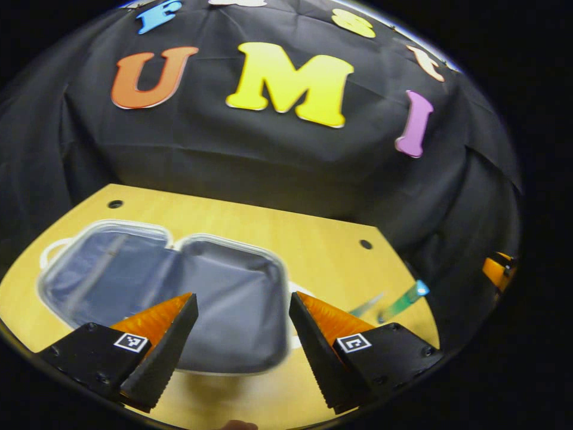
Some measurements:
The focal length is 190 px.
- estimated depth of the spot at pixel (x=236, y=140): 47.0 cm
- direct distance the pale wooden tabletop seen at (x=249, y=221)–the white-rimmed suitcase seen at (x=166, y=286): 33.2 cm
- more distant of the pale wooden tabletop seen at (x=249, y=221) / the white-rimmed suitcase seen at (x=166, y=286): The pale wooden tabletop
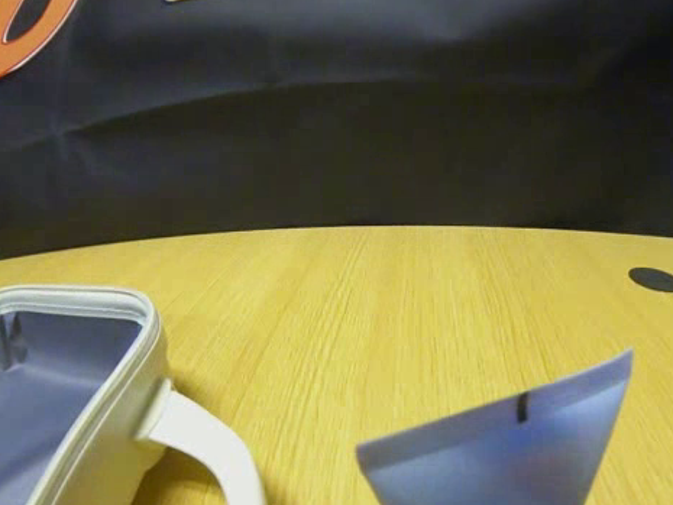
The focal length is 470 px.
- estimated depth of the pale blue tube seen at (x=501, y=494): 5.8 cm
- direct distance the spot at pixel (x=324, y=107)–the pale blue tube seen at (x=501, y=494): 43.8 cm
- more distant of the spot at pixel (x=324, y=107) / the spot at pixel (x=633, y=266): The spot at pixel (x=324, y=107)
